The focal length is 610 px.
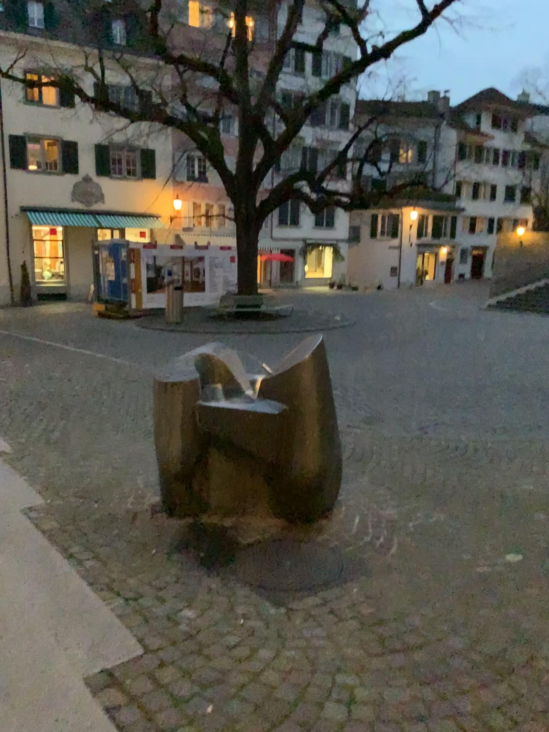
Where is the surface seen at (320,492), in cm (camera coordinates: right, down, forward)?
(29, 82, 371)

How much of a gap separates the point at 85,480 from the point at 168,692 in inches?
100

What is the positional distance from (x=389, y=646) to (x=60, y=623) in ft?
4.36

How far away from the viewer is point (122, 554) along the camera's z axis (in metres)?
3.22

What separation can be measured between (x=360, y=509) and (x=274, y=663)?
1.98 m

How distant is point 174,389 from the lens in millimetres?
3797

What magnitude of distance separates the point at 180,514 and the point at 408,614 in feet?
5.42

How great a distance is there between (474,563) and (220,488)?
1561 millimetres

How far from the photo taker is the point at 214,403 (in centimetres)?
372

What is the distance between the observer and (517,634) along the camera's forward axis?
2611 millimetres

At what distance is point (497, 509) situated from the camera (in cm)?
422

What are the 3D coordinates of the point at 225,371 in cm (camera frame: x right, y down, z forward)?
(-33, 10, 419)

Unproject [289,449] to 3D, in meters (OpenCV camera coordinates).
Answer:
(0.09, 0.55, 3.67)

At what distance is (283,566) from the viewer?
327 cm

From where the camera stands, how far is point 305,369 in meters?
3.71

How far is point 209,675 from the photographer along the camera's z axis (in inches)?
86.8

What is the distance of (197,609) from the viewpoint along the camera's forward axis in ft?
8.87

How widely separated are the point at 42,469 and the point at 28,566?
5.62 ft
